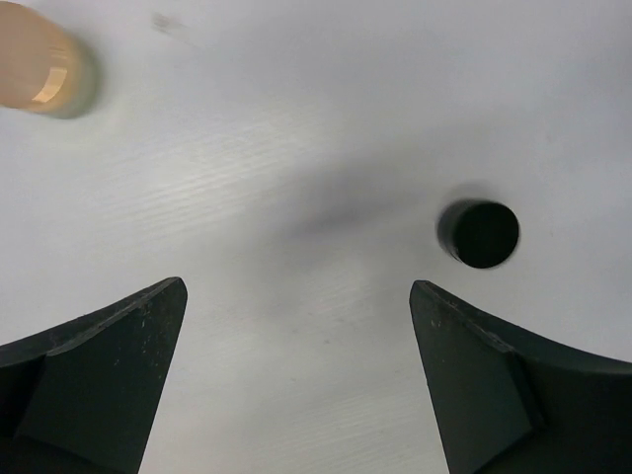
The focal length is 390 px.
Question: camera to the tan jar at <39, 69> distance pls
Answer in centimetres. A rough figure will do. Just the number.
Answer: 21

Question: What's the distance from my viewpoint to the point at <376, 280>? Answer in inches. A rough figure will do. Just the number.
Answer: 11

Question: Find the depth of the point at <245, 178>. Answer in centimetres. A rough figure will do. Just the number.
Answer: 27

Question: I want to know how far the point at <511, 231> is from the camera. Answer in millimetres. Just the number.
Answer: 252

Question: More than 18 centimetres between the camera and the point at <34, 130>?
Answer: yes

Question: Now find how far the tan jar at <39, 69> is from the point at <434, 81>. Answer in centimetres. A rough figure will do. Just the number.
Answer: 24

